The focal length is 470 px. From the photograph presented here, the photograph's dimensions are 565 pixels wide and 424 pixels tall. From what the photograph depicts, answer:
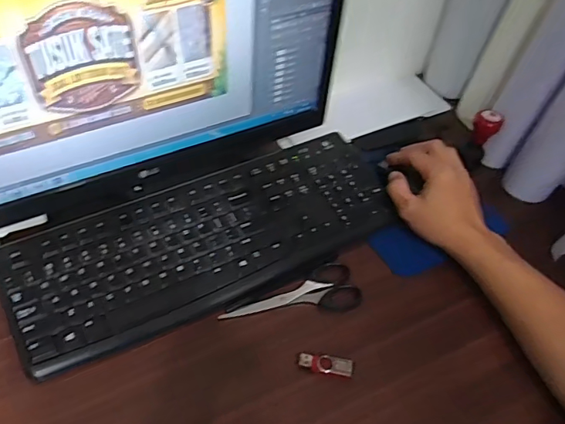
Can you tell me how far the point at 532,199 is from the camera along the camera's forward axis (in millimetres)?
675

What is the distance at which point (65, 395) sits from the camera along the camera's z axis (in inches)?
15.96

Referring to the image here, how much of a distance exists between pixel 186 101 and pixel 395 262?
0.933ft

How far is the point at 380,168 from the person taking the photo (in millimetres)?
637

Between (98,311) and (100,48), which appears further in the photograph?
(98,311)

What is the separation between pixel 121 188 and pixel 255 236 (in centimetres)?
17.9

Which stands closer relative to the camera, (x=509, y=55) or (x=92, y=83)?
(x=92, y=83)

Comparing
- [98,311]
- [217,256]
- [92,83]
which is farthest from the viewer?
[217,256]

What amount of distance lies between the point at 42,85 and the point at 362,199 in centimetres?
36.3

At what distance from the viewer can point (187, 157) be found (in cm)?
60.8

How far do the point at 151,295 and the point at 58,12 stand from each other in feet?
0.841

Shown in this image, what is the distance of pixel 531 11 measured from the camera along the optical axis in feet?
2.027

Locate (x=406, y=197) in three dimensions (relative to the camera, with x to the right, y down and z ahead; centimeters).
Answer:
(14.1, -1.3, 56.2)

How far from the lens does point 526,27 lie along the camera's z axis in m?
0.626

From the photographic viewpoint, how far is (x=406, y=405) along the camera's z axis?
441mm

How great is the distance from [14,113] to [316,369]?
1.140 feet

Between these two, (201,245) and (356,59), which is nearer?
(201,245)

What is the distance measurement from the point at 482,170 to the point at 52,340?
0.582m

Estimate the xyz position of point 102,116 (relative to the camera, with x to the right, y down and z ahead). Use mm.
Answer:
(-161, -83, 424)

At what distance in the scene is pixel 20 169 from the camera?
424mm

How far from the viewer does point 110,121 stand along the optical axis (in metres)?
0.432

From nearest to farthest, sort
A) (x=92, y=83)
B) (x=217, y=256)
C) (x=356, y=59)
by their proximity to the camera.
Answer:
(x=92, y=83) < (x=217, y=256) < (x=356, y=59)

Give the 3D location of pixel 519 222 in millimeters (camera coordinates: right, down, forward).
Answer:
(323, 20, 676)
